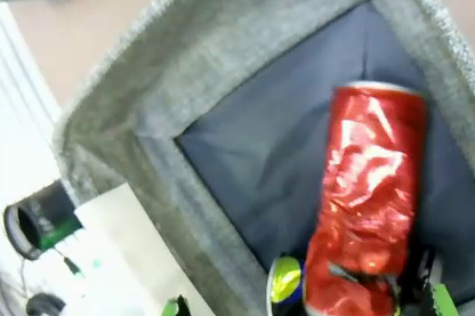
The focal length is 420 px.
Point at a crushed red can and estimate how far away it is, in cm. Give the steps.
Pixel: (357, 246)
Endpoints: (321, 199), (415, 214)
Apparent size = √((415 - 321)² + (214 - 199)²) = 95 px
Real size ≈ 4.6 cm
Depth = focal length × real size / apparent size = 420 × 4.6 / 95 = 20.3 cm
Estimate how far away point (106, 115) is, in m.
0.252
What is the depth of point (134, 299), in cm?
24.4
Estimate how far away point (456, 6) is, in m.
0.207
